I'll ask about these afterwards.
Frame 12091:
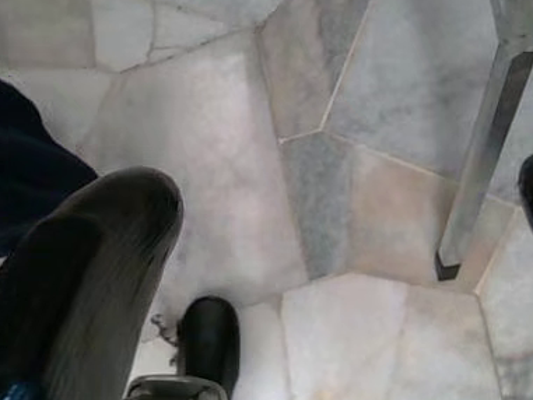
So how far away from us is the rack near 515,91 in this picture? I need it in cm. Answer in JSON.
{"result_cm": 44.5}

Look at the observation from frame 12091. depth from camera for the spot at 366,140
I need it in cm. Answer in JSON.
{"result_cm": 68.5}

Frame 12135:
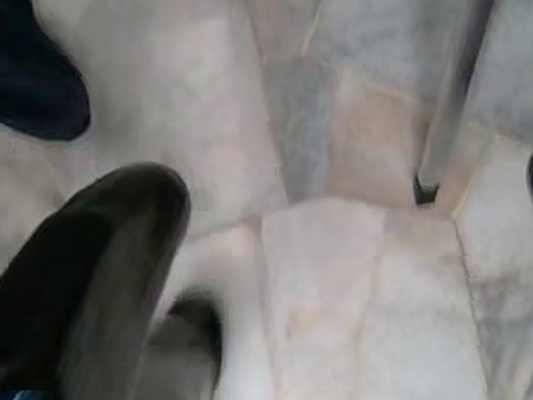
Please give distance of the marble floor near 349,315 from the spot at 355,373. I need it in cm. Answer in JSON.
{"result_cm": 6.8}

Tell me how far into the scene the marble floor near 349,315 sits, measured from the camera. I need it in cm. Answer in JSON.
{"result_cm": 66.6}

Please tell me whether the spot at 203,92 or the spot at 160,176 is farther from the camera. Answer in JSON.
{"result": "spot at 203,92"}

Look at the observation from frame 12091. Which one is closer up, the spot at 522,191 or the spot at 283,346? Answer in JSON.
{"result": "spot at 522,191"}

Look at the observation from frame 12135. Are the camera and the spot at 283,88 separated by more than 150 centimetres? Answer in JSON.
{"result": false}

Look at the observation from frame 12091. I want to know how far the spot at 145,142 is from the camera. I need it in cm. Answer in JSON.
{"result_cm": 68.5}

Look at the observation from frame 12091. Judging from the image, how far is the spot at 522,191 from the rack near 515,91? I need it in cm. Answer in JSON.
{"result_cm": 38.8}

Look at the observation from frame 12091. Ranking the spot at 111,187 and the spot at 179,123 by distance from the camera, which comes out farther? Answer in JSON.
{"result": "spot at 179,123"}

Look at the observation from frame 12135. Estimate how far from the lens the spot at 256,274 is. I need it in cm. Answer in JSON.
{"result_cm": 67.0}

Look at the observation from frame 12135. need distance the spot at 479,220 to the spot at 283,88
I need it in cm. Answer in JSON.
{"result_cm": 28.0}

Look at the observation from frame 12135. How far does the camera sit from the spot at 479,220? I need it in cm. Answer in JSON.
{"result_cm": 66.5}

